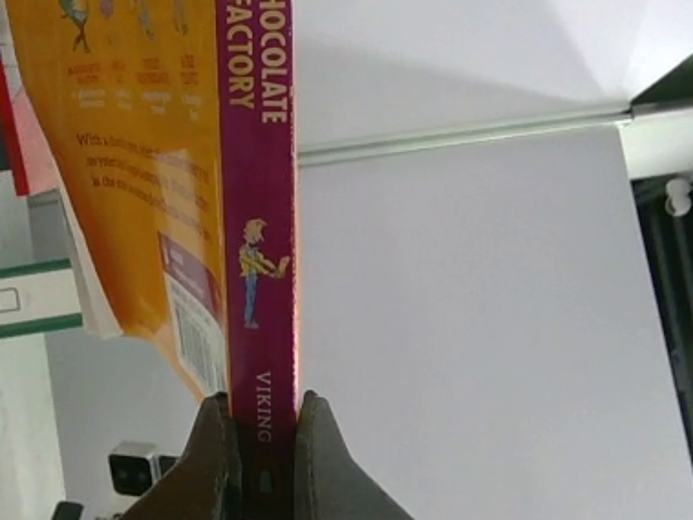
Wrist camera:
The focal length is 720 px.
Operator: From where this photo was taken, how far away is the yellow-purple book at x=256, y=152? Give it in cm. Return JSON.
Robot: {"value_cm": 10.9}
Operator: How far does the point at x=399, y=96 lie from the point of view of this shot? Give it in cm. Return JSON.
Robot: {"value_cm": 98.3}
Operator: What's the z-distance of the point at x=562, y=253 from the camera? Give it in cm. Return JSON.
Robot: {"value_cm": 115.7}
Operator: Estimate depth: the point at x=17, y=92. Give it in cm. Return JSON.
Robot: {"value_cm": 24.7}
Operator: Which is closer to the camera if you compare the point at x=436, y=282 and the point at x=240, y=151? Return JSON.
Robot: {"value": "point at x=240, y=151"}
